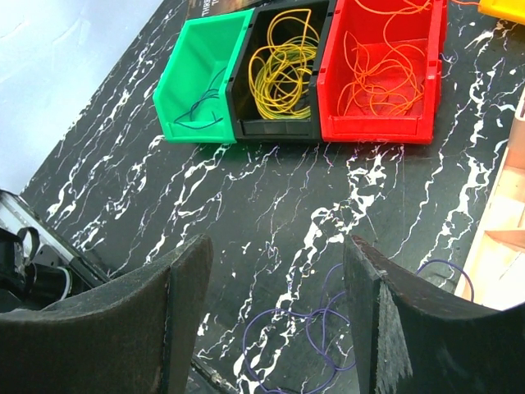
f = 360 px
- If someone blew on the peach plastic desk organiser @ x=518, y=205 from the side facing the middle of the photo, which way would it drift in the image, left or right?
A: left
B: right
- B: right
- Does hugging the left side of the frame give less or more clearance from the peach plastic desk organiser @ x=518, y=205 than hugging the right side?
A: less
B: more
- B: more
